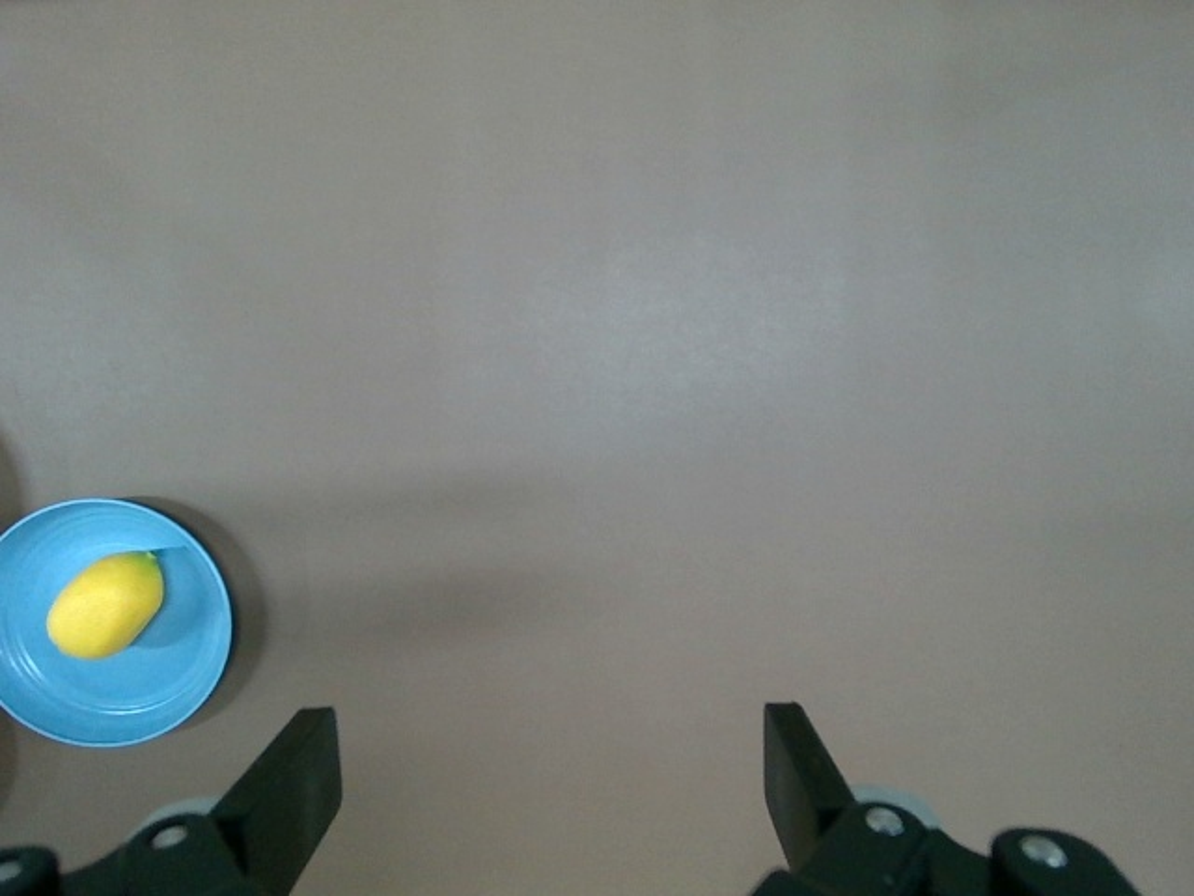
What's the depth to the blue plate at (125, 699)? 0.590 metres
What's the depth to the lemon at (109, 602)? 0.532 metres
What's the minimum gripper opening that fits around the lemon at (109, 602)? 0.061 metres
